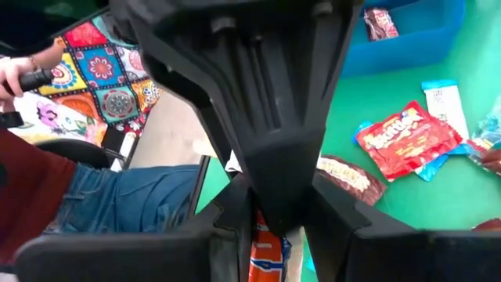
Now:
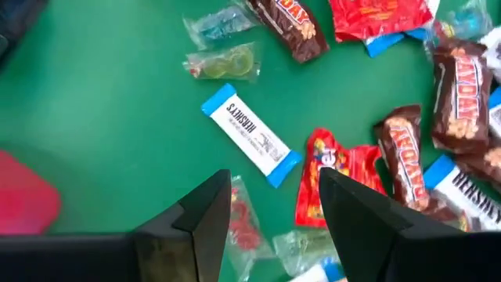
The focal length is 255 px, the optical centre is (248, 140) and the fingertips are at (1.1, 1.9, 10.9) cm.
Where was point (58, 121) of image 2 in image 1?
out of view
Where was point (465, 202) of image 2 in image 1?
out of view
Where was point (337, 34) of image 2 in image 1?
[386, 176]
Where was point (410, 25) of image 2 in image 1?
[447, 148]
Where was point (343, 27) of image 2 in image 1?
[388, 170]
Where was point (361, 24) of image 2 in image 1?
[402, 163]
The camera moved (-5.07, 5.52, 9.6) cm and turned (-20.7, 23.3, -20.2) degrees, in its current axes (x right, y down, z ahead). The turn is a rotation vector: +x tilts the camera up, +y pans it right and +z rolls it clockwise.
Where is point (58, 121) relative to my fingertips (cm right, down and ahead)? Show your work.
In image 1: out of view, so can't triangulate
Depth by eye ≈ 23.9 cm
Right of the camera ≈ -18.1 cm
Down from the camera ≈ -1.8 cm
Offset = (right, down, depth) - fingertips = (-18.1, -1.8, 23.9) - (1.1, 1.9, 10.9) = (-19.2, -3.7, 13.0) cm
Between the fingers? no
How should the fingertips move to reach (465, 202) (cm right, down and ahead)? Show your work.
In image 1: out of view, so can't triangulate
Depth by eye ≈ 19.4 cm
Right of the camera ≈ 16.7 cm
Down from the camera ≈ 4.8 cm
Offset = (right, down, depth) - fingertips = (16.7, 4.8, 19.4) - (1.1, 1.9, 10.9) = (15.6, 2.9, 8.5) cm
Between the fingers? no
